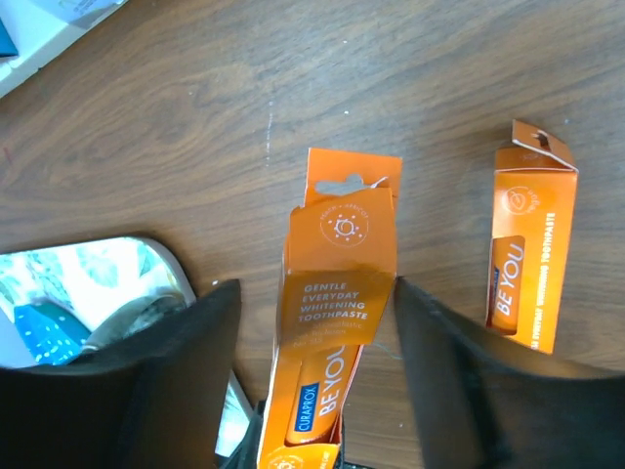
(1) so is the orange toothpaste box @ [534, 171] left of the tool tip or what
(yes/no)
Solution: no
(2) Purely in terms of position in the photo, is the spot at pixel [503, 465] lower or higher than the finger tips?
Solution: The spot at pixel [503, 465] is lower in the photo.
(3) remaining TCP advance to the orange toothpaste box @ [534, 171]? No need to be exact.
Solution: The orange toothpaste box @ [534, 171] is 4 cm ahead.
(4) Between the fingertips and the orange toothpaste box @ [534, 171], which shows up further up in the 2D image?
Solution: The orange toothpaste box @ [534, 171] is further up in the 2D image.
